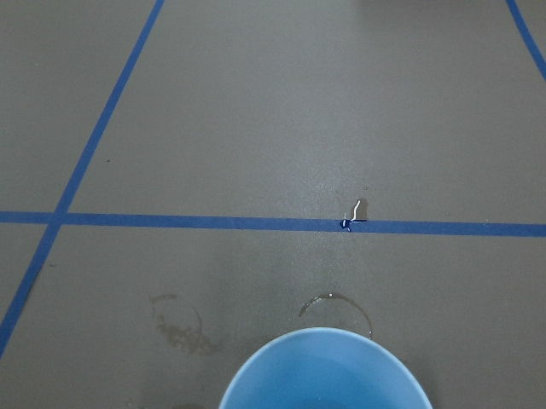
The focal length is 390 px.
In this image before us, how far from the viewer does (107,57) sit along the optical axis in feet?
1.313

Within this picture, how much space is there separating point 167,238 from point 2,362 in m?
0.120

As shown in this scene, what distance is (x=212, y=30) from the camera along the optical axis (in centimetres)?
41.9

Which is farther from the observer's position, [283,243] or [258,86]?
[258,86]

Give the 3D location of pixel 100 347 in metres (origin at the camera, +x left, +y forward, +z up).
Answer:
(0.103, 0.234, -0.086)

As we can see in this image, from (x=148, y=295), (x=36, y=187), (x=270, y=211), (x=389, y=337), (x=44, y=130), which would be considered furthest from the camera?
(x=44, y=130)

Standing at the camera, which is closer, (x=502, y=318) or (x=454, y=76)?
(x=502, y=318)

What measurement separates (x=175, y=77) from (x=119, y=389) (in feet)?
0.901

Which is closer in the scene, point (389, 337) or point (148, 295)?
point (389, 337)

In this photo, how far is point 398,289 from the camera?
0.806ft

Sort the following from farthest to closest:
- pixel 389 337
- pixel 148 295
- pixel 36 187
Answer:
1. pixel 36 187
2. pixel 148 295
3. pixel 389 337

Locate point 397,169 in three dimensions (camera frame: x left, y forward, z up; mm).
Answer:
(-94, 299, 25)

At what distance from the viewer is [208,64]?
0.385 meters

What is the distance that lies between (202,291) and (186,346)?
0.112 feet

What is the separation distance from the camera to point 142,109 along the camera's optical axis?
1.155 ft

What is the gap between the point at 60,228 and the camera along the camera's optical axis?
0.932ft

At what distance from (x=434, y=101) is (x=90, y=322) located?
0.315 metres

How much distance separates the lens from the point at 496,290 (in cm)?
24.2

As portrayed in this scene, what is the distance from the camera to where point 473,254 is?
0.843ft

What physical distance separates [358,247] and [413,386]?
121mm

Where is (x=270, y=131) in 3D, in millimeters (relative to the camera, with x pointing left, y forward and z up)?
(2, 329, 60)

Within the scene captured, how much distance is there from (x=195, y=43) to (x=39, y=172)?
0.200 meters

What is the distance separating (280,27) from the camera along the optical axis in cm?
41.4
